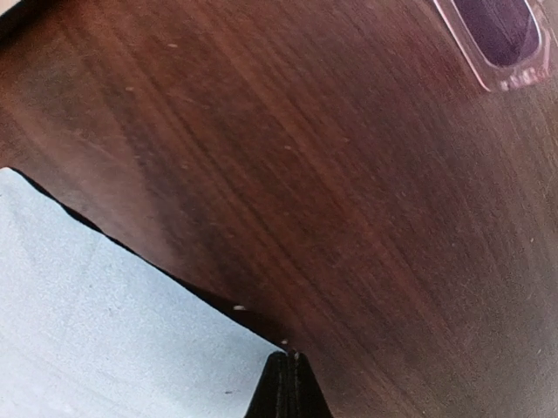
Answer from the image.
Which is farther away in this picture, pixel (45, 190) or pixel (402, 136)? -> pixel (402, 136)
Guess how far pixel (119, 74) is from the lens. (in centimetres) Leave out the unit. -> 8.0
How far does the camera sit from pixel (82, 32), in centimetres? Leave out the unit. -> 7.5
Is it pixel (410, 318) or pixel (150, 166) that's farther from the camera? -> pixel (410, 318)
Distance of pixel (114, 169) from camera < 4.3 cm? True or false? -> false
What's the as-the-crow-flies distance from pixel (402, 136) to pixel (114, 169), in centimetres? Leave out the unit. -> 10.1
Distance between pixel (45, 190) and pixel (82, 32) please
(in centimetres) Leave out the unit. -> 5.7
